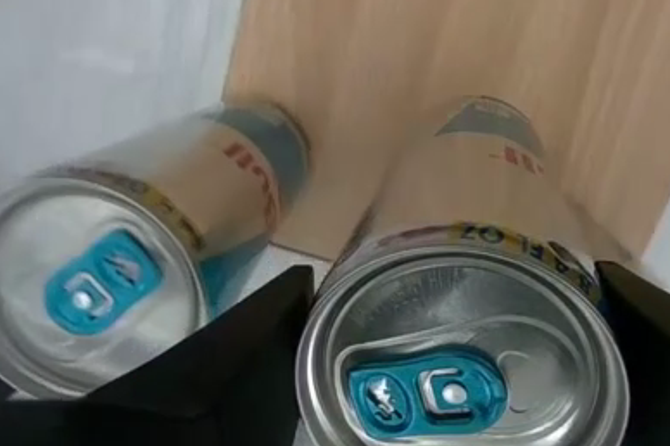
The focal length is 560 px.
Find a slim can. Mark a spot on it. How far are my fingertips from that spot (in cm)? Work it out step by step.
Where the fingertips would meet: pixel (435, 288), depth ≈ 11.0 cm
Slim can: pixel (465, 381), depth ≈ 8.8 cm
Ahead = object depth − fingertip depth = 8.8 − 11.0 = -2.2 cm
Right of the fingertips ≈ 0.3 cm
Down from the fingertips ≈ 1.1 cm
Straight-line distance = √(ahead² + right² + down²) = √((-2.2)² + 0.3² + 1.1²) = 2.5 cm
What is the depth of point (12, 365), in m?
0.117
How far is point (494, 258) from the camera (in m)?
0.086
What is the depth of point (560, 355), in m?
0.088
